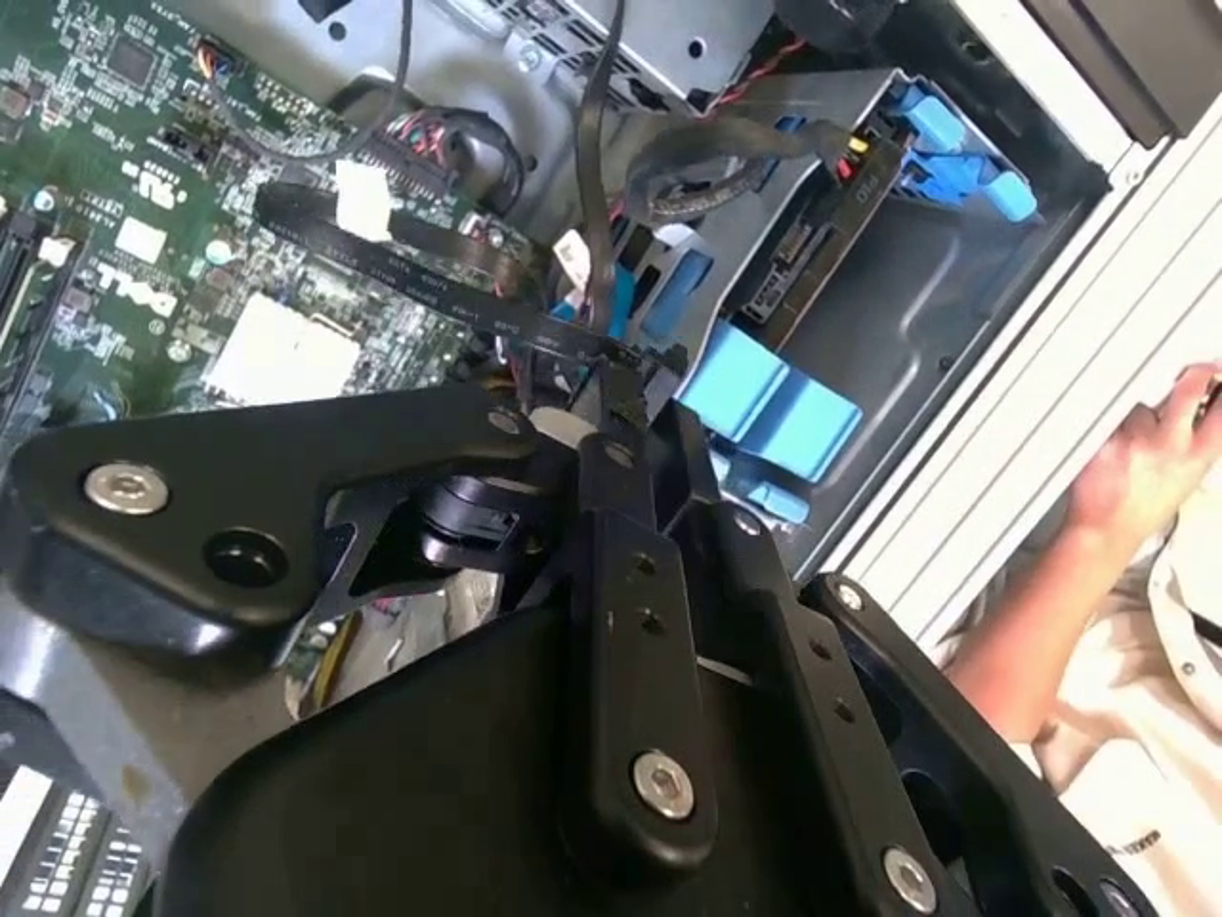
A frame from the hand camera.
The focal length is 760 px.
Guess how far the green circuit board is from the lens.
It's 270 mm away.

